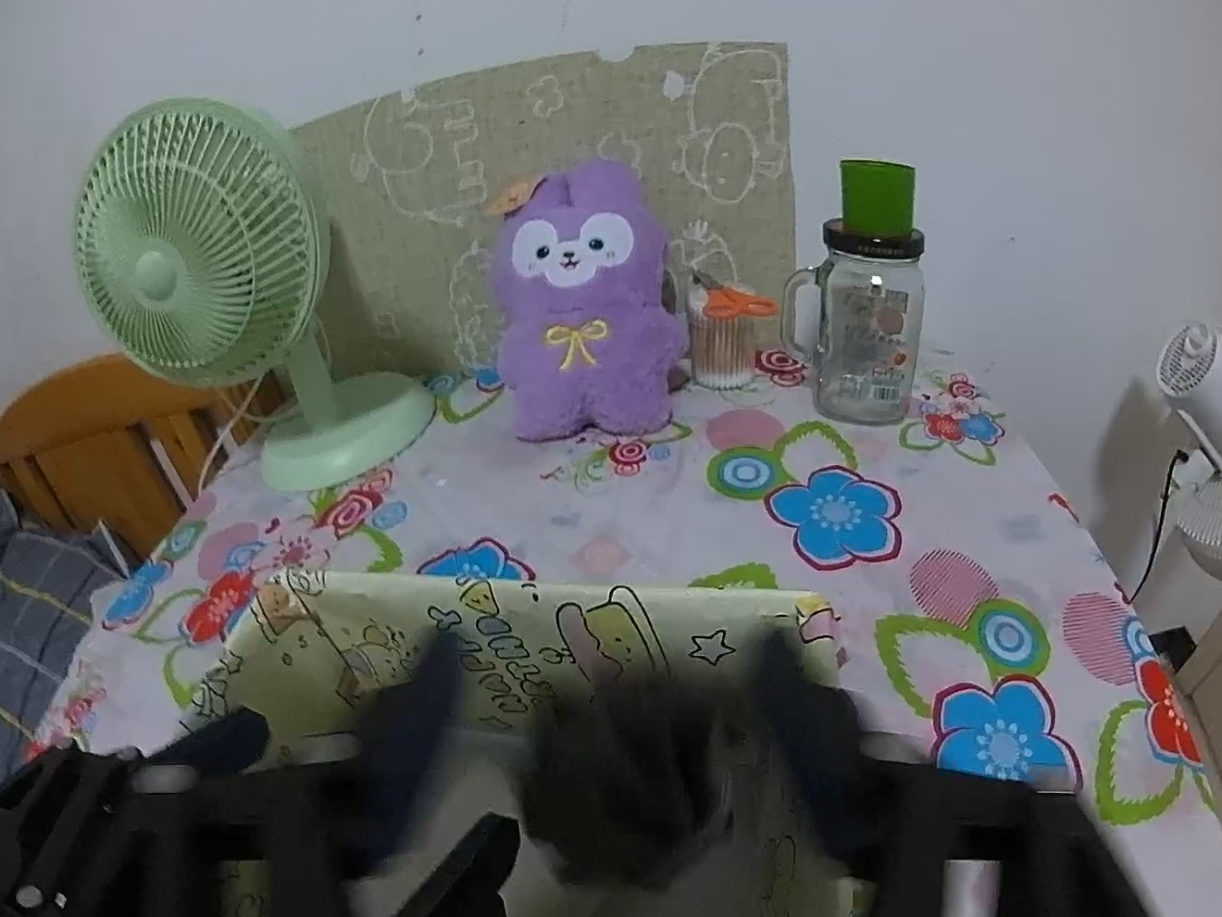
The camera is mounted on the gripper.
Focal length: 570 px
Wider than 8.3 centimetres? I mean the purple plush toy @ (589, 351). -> Yes
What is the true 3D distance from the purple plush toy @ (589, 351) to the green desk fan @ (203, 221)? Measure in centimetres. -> Approx. 27.2 centimetres
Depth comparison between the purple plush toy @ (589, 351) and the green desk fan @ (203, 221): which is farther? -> The purple plush toy
